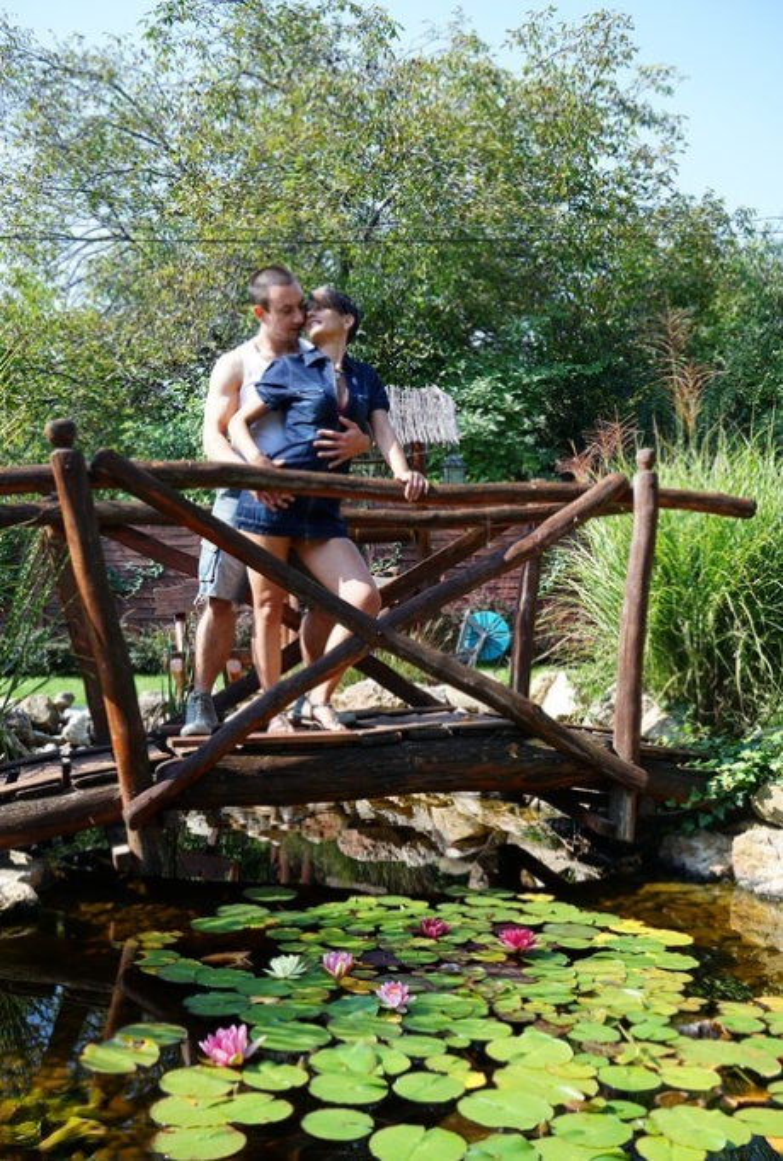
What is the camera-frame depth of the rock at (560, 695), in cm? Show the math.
Edge pixels: (560, 671), (560, 720)
Physical span across the line of sight ≈ 29.3 cm
Apparent span = 720 − 671 = 49 px
Focal length ≈ 1210 px
Depth = focal length × physical span ÷ apparent span = 1210 × 29.3 ÷ 49 = 723.5 cm
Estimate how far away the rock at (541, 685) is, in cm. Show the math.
Edge pixels: (552, 669), (535, 703)
Physical span across the line of sight ≈ 25.3 cm
Apparent span = √((552 − 535)² + (703 − 669)²) = 38 px
Depth = focal length × physical span ÷ apparent span = 1210 × 25.3 ÷ 38 = 805.6 cm
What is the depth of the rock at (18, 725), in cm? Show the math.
Edge pixels: (6, 708), (30, 747)
Physical span across the line of sight ≈ 27.4 cm
Apparent span = √((30 − 6)² + (747 − 708)²) = 46 px
Depth = focal length × physical span ÷ apparent span = 1210 × 27.4 ÷ 46 = 720.7 cm
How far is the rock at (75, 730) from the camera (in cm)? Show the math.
Edge pixels: (77, 709), (77, 747)
Physical span across the line of sight ≈ 24.8 cm
Apparent span = 747 − 709 = 38 px
Depth = focal length × physical span ÷ apparent span = 1210 × 24.8 ÷ 38 = 789.7 cm
